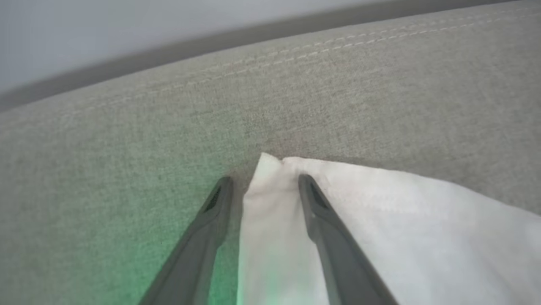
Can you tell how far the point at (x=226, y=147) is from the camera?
about 0.118 m
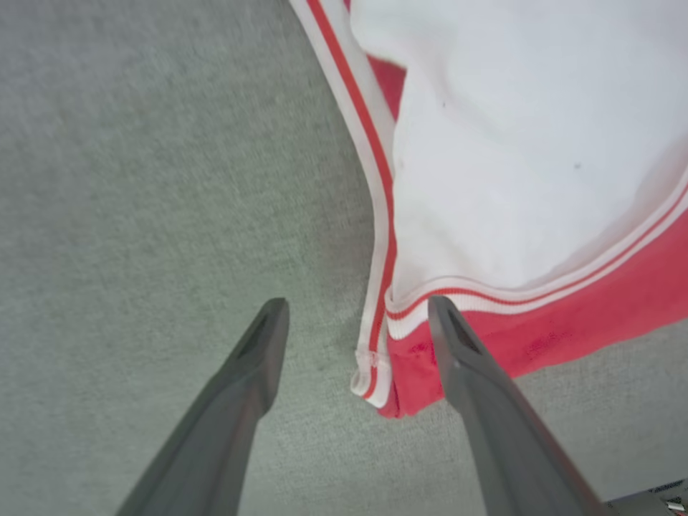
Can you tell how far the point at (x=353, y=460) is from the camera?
about 0.176 m
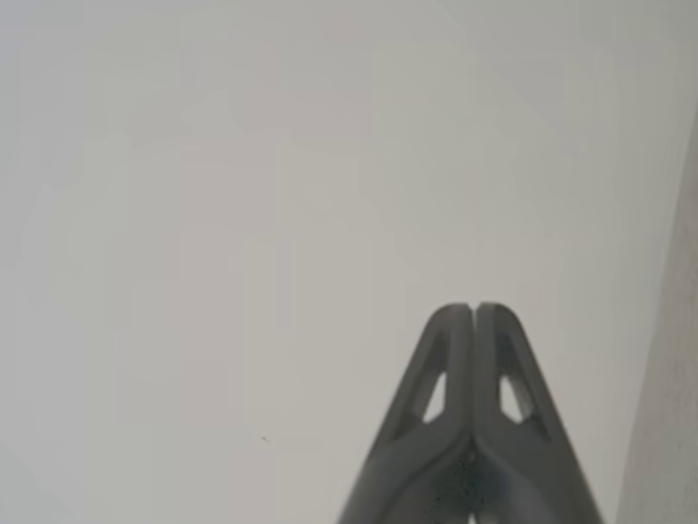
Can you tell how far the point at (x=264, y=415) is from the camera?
about 0.671 m
